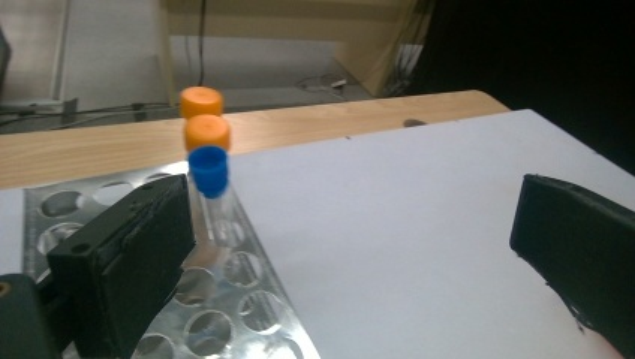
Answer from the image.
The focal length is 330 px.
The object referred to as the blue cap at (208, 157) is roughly 2.2 cm long.
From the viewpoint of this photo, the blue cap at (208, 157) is 14.2 cm away.
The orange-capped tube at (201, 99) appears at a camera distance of 16.6 cm.
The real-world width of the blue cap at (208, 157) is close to 1.4 cm.
